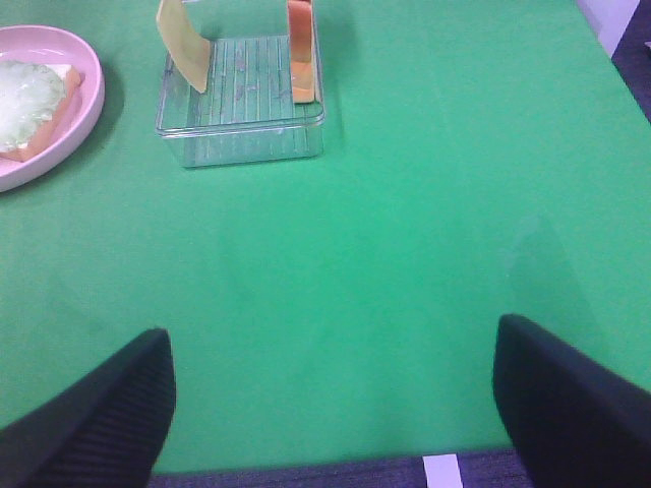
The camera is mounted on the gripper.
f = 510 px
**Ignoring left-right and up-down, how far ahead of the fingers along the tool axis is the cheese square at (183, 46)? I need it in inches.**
about 16 in

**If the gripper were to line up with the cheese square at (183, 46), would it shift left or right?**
left

